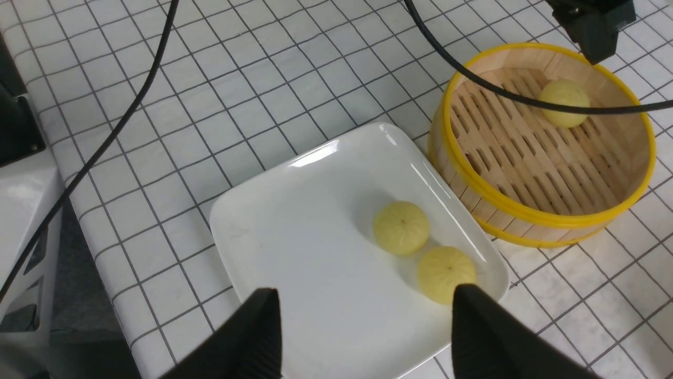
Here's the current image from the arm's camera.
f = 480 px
What is the distance between the point at (182,257) and the point at (166,54), measured point to point in centimeters? Answer in JSON.
Answer: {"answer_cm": 28.3}
What is the distance between the point at (119,220) and the point at (297,361), measured point to point in centimeters? Answer in JSON.
Answer: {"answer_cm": 23.8}
What is the distance between the point at (94,200) and the point at (94,149), measured point to point in centimeters? Answer in JSON.
Answer: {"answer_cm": 6.6}
Depth ordering question: the point at (94,200) in front of the point at (297,361) relative to the camera? Answer in JSON.
Answer: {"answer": false}
Could you estimate how far the point at (544,294) is from the camera in centimeters? Answer in JSON.
Answer: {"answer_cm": 48.3}
Depth of the point at (119,220) from the viewer in centimeters? Answer in JSON.
Answer: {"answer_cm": 49.8}
Range to the point at (166,54) in centimeters? Answer in JSON.
Answer: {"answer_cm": 61.2}
